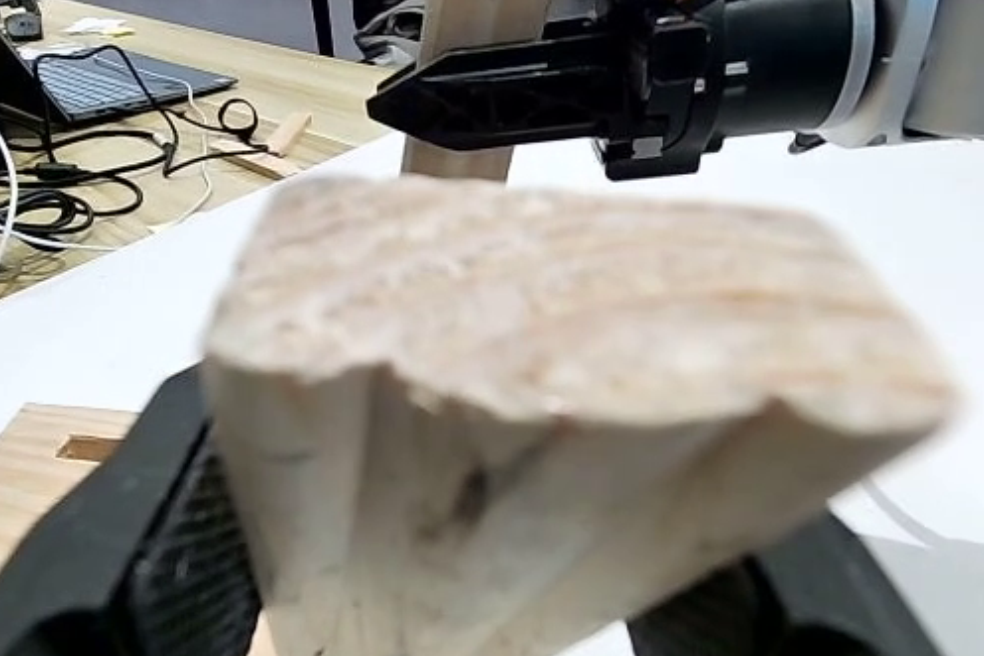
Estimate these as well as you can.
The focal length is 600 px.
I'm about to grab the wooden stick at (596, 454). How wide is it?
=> The wooden stick at (596, 454) is approximately 6.8 cm in width.
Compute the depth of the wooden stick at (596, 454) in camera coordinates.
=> Measured from the camera, the wooden stick at (596, 454) is 4.8 cm away.
